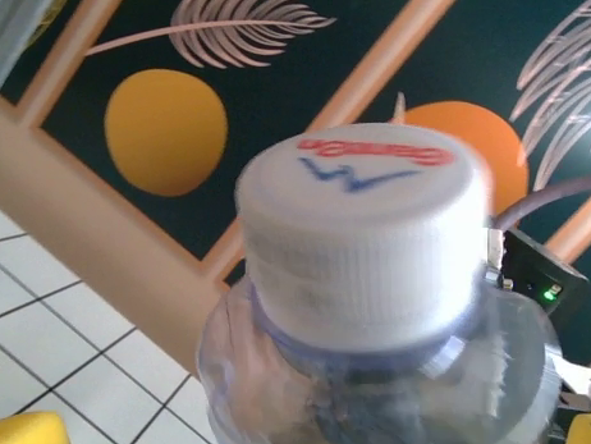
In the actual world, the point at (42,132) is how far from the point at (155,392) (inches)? Approximately 16.3in.
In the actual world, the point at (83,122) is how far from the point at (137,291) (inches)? Approximately 10.1in.
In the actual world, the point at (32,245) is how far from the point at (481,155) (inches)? Approximately 24.4in.
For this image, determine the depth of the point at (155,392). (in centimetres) Approximately 61.8cm.
